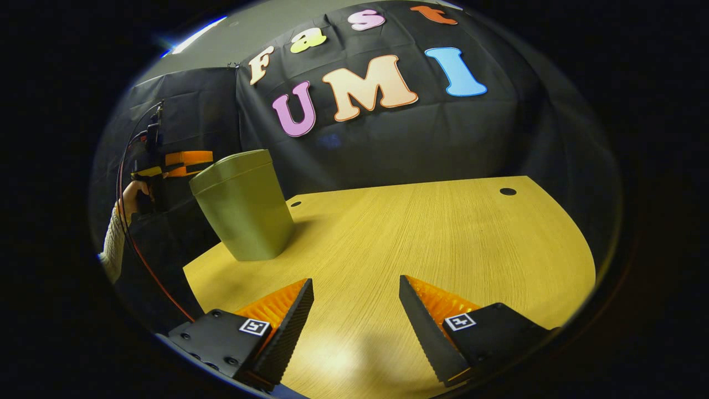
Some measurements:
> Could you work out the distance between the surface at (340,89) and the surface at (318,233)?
The real-world distance between the surface at (340,89) and the surface at (318,233) is approximately 0.597 metres.
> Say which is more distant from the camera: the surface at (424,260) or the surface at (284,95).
Of the pair the surface at (424,260) and the surface at (284,95), the one farther out is the surface at (284,95).
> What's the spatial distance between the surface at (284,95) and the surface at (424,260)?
Measured point to point, the surface at (284,95) and the surface at (424,260) are 0.920 metres apart.
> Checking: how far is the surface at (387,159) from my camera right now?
Measured from the camera, the surface at (387,159) is 0.611 metres away.
